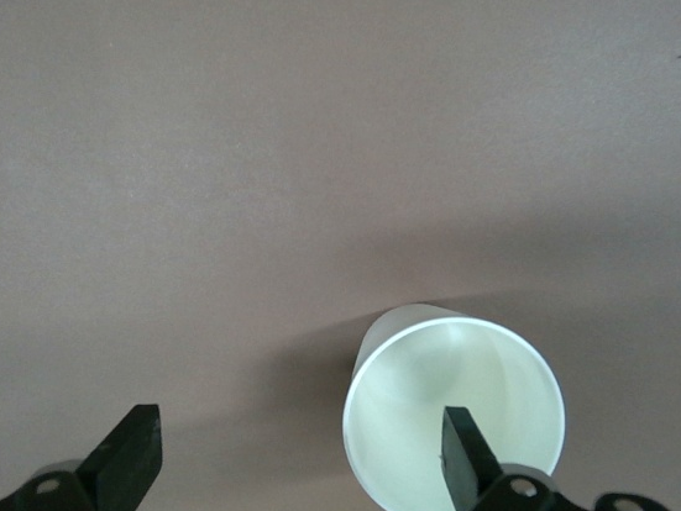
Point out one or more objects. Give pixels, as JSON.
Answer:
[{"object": "cup", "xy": [408, 426]}]

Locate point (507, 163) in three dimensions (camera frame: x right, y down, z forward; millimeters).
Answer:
(84, -46, 242)

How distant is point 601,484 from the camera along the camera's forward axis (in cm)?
25.5

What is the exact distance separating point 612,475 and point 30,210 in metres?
0.34

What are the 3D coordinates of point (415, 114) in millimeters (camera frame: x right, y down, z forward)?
(38, -71, 240)

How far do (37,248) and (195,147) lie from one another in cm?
9.9

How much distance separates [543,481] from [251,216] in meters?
0.18

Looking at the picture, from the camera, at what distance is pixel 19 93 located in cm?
23.8

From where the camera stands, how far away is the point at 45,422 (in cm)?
25.2

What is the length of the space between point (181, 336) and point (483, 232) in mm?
165

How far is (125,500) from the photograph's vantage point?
0.13 metres

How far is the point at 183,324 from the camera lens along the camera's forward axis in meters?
0.25

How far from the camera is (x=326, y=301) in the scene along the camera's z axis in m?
0.25

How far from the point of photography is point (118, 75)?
238 millimetres

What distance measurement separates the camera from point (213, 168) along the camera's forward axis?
0.793 ft
